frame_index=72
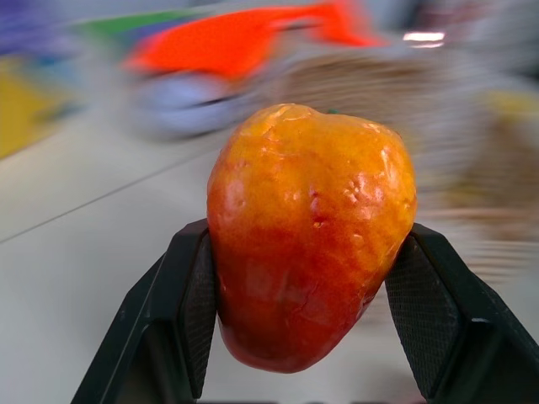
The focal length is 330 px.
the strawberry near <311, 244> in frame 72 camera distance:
7.0 cm.
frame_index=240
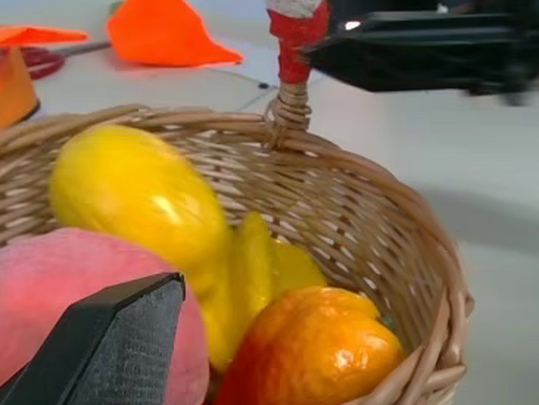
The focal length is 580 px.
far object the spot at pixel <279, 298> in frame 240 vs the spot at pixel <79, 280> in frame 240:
The spot at pixel <279, 298> in frame 240.
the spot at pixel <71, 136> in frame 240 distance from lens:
24.7 cm.
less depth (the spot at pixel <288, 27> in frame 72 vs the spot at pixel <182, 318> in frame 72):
The spot at pixel <182, 318> in frame 72.
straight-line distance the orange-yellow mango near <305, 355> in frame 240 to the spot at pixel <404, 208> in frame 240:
8.8 cm.
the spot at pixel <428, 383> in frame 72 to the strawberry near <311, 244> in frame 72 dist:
3.9 cm.
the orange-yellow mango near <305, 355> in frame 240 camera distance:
17.0 cm.
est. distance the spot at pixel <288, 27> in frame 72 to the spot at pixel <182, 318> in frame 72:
35.7 cm.
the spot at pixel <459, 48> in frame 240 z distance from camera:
21.8 cm.
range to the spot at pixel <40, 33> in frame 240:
38.3 cm.
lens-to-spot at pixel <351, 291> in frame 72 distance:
7.2 cm.
